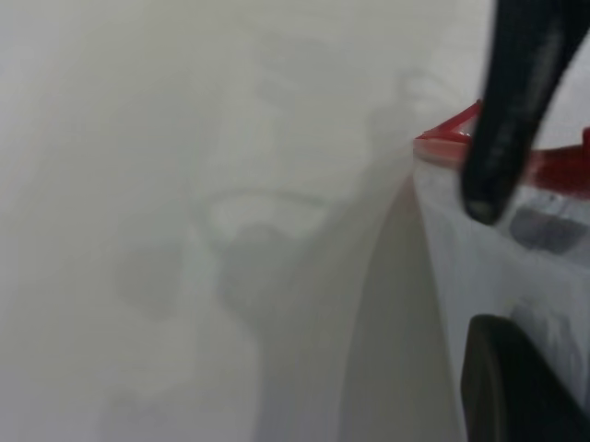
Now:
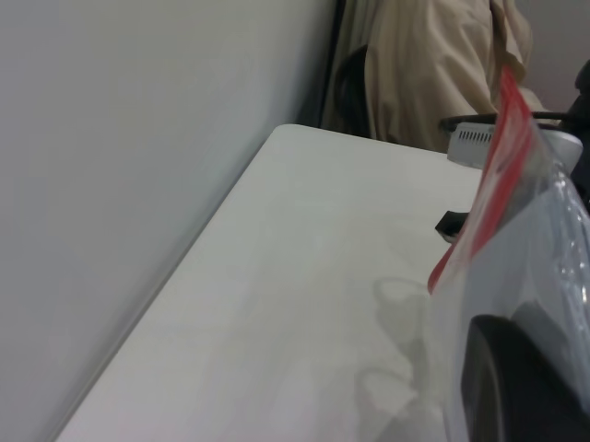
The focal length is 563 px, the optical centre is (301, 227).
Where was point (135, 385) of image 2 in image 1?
out of view
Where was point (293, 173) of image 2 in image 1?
out of view
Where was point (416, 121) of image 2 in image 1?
out of view
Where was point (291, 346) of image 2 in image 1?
[54, 151]
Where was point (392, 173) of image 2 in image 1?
out of view
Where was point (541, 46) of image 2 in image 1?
out of view
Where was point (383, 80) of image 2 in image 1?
out of view
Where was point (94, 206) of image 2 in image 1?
out of view
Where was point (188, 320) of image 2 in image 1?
out of view
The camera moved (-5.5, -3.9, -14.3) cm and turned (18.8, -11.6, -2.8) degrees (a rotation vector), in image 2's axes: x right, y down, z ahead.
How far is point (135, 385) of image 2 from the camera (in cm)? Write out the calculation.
Match in image 1: out of view, so can't triangulate
Depth: about 39.2 cm
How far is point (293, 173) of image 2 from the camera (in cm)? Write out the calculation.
Match in image 1: out of view, so can't triangulate
Depth: about 66.4 cm
